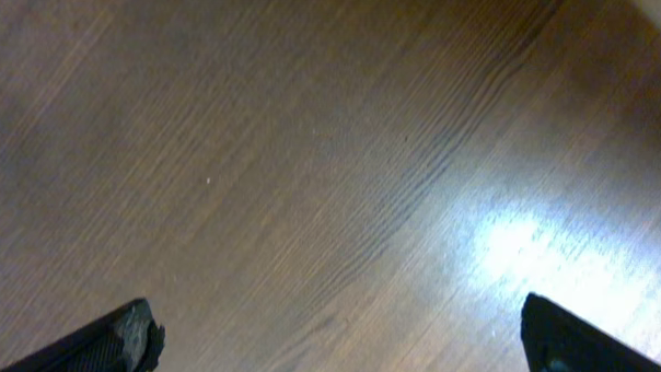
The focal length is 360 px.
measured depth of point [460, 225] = 12.0 inches
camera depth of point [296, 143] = 11.1 inches
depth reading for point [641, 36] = 12.4 inches
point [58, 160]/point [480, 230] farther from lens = Point [480, 230]
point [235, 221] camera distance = 11.0 inches
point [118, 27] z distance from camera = 10.2 inches
